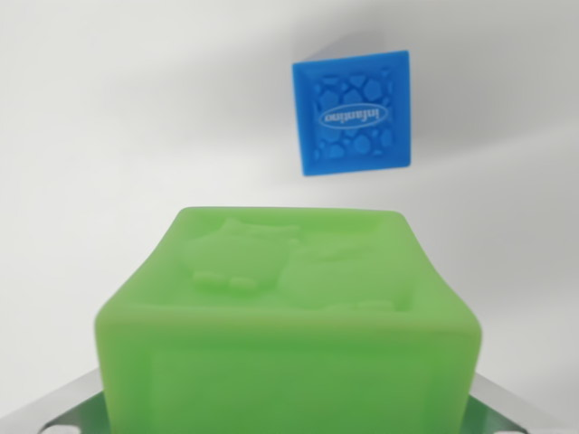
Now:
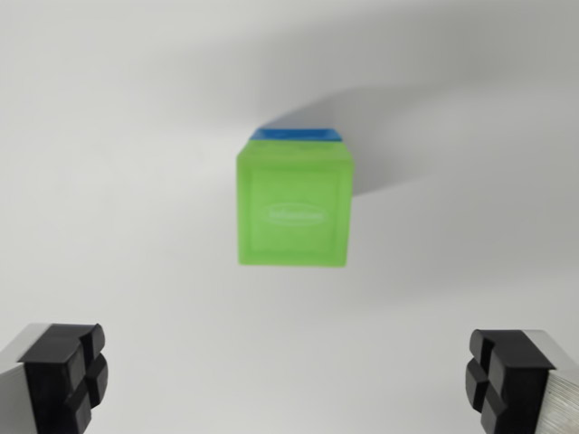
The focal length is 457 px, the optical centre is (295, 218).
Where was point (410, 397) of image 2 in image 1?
[493, 372]
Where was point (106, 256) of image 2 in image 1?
[131, 235]
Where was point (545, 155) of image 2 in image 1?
out of view
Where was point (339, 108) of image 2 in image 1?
[391, 30]
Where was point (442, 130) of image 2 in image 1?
[518, 45]
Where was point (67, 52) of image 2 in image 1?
out of view
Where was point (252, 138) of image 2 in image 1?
[295, 66]
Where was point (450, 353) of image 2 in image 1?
[538, 317]
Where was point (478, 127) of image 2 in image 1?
[560, 36]
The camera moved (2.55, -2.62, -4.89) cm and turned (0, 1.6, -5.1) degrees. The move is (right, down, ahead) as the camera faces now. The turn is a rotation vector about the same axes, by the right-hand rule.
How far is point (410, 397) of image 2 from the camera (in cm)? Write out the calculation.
In image 1: (493, 372)
Lens distortion: small
With the camera's turn undone = (493, 372) rotated by (0, -1.6, 5.1) degrees = (464, 387)
Disparity in x = 464 − 410 = 54 px
Pixels from centre = 464 − 295 = 169 px
Depth = (focal length × move right − pixels from centre × move ahead) ÷ disparity = (457 × 2.55 − 169 × (-4.89)) ÷ 54 = (1165.35 − (-826.41)) ÷ 54 = 1991.76 ÷ 54 = 36.9 cm
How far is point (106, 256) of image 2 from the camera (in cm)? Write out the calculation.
In image 1: (131, 235)
Lens distortion: small
With the camera's turn undone = (131, 235) rotated by (0, -1.6, 5.1) degrees = (116, 220)
Disparity in y = 220 − 256 = -36 px
Pixels from centre = 220 − 218 = 2 px
Depth = (focal length × move down − pixels from centre × move ahead) ÷ disparity = (457 × (-2.62) − 2 × (-4.89)) ÷ (-36) = (-1197.34 − (-9.78)) ÷ (-36) = -1187.56 ÷ (-36) = 33.0 cm
